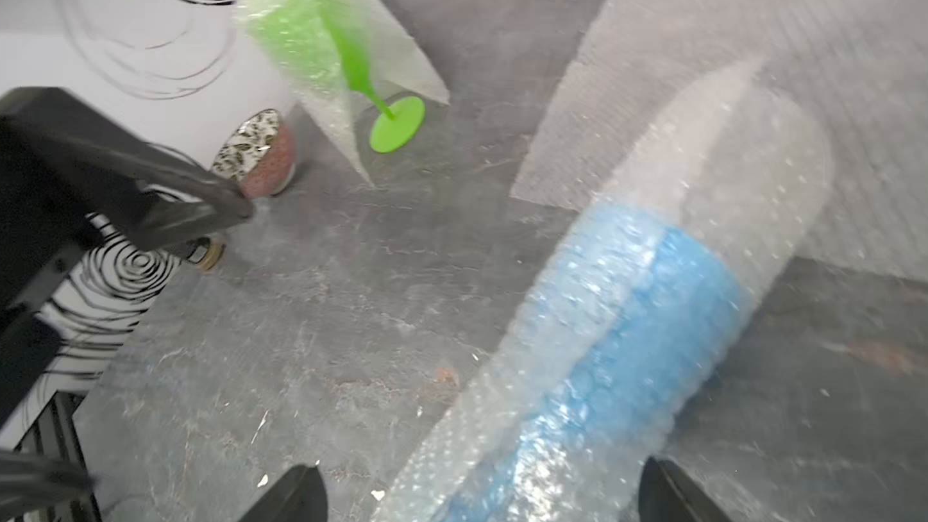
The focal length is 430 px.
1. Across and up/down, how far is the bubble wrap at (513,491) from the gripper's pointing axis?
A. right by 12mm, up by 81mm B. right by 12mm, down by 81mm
B.
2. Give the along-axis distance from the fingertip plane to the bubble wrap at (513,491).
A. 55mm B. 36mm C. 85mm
A.
